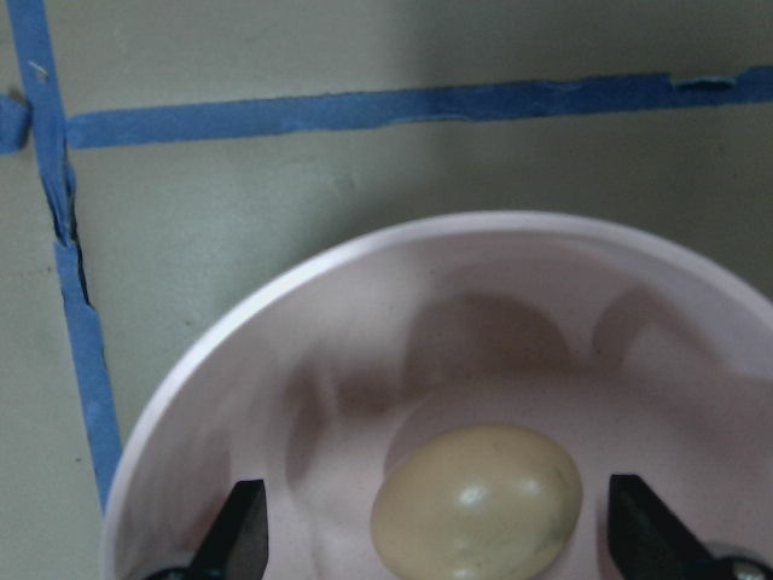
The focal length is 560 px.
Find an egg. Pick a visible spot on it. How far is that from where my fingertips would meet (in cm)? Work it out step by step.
Where the fingertips would meet: pixel (433, 493), depth ≈ 16.0 cm
Egg: pixel (481, 504), depth ≈ 14.1 cm
Forward = object depth - fingertip depth = 14.1 - 16.0 = -1.9 cm
Right of the fingertips ≈ 1.1 cm
Down from the fingertips ≈ -0.4 cm
Total distance = √(forward² + right² + down²) = √((-1.9)² + 1.1² + (-0.4)²) = 2.2 cm
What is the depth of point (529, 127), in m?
0.16
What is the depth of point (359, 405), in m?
0.17
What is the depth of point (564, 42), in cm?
15.6
